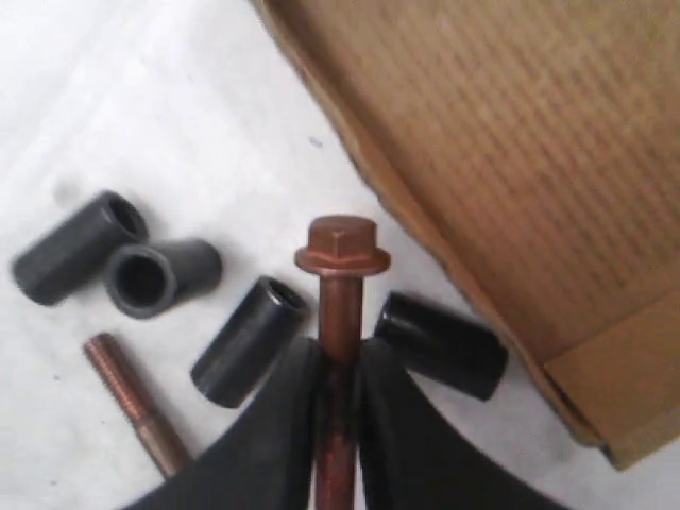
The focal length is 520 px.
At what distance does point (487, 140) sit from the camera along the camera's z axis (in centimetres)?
13.5

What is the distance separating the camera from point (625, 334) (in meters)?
0.126

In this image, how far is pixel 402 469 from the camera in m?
0.069

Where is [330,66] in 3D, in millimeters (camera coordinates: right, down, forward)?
(-3, -44, 137)

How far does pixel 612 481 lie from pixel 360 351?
9.2 centimetres

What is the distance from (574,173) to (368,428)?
84 mm

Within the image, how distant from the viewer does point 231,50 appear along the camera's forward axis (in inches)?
5.54

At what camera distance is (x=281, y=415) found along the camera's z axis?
8.2 centimetres

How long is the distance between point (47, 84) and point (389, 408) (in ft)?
0.427

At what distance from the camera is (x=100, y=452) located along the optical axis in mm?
158

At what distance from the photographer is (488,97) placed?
0.134 meters

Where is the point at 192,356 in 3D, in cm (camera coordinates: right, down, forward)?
(-4.3, 3.6, 15.2)

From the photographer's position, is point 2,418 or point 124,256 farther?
point 2,418

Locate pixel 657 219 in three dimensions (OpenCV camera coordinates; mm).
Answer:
(80, -3, 132)

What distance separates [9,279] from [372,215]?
109 millimetres

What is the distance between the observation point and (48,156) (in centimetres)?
14.9

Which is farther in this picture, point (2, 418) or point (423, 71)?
point (2, 418)

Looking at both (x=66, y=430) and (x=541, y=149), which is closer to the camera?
(x=541, y=149)

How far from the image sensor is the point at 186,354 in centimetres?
15.2

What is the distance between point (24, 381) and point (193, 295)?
69 millimetres

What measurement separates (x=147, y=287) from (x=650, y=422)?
0.113 metres
